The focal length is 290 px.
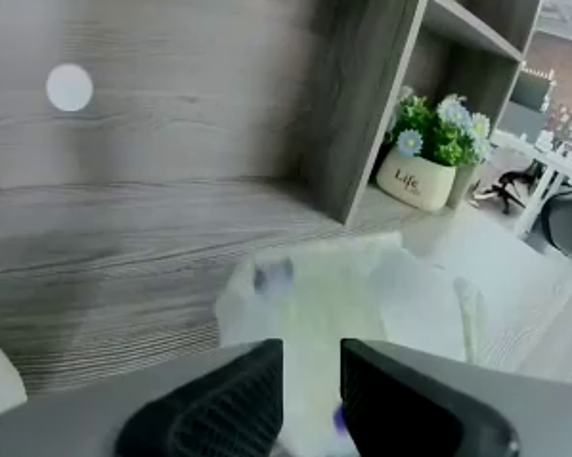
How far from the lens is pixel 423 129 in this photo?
36.8cm

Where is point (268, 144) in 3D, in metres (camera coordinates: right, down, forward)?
(-0.025, -0.116, 0.387)

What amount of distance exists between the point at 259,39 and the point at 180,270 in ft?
0.871

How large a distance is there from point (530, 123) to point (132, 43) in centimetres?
255.8

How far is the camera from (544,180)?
177.2cm

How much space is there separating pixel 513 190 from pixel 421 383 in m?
3.484

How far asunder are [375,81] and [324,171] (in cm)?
13.8

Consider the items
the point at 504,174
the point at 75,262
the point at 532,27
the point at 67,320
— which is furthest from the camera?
the point at 504,174

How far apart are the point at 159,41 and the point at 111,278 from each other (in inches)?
9.34

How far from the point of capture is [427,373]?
0.259ft

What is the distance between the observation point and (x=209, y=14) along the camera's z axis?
257mm

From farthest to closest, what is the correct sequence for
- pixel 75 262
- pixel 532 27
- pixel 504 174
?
1. pixel 504 174
2. pixel 532 27
3. pixel 75 262

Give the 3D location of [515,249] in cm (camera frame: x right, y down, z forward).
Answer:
(36.9, 4.1, 39.0)

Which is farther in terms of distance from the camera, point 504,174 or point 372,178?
point 504,174

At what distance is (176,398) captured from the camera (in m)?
0.071

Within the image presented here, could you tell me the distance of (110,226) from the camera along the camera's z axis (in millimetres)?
266

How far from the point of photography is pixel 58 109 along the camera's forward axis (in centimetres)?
25.3

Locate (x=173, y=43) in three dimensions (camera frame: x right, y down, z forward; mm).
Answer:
(-123, -193, 262)

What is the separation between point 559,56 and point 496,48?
5564mm

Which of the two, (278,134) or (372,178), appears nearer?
(278,134)

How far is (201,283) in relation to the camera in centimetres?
23.9

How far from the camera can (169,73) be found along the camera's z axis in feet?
0.921

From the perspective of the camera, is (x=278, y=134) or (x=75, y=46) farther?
(x=278, y=134)
